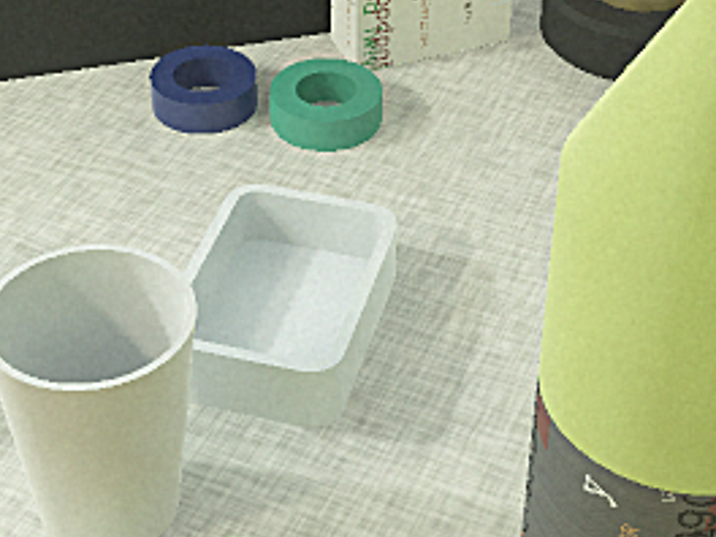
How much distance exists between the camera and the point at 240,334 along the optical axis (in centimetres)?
73.2

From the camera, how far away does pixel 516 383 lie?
2.343 ft

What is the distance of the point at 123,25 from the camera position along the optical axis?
0.89m

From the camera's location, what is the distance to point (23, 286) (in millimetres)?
616

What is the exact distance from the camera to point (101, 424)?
58.1 centimetres

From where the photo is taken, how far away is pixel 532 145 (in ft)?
2.78

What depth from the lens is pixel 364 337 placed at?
718mm

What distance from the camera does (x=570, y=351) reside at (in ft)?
1.50
